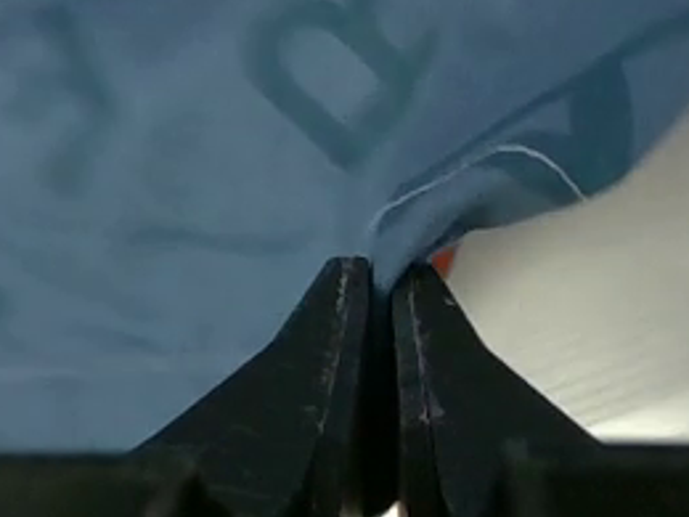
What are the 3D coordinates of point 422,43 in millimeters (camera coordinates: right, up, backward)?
(22, 61, -292)

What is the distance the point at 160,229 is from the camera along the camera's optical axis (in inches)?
12.72

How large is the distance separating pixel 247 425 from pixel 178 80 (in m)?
0.244

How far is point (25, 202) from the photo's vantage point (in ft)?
1.103

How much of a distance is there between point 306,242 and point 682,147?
0.360 feet

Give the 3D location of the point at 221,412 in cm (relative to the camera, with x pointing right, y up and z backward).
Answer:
(-1.1, -1.3, -9.3)

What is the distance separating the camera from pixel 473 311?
0.294 meters

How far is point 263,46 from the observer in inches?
12.17

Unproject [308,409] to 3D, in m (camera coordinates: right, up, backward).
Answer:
(-0.003, -0.013, -0.094)

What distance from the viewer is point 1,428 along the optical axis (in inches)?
13.65

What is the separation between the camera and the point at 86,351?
1.096ft

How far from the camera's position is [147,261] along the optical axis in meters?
0.325

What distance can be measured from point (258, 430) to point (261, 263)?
0.226 meters

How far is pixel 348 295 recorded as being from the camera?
0.125 metres

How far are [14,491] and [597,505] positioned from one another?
20 millimetres

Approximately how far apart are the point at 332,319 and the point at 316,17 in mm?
198

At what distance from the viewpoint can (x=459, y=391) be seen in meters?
0.096
